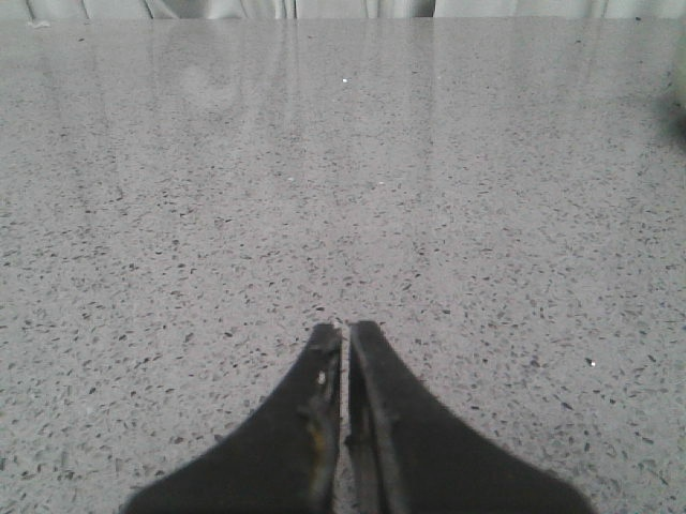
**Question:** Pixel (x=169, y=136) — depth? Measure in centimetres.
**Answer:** 32.9 centimetres

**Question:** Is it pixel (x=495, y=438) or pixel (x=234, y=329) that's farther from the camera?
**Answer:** Pixel (x=234, y=329)

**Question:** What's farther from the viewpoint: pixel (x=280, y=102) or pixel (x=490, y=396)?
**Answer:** Pixel (x=280, y=102)

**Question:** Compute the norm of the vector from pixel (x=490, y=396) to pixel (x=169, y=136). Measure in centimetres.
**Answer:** 25.1 centimetres

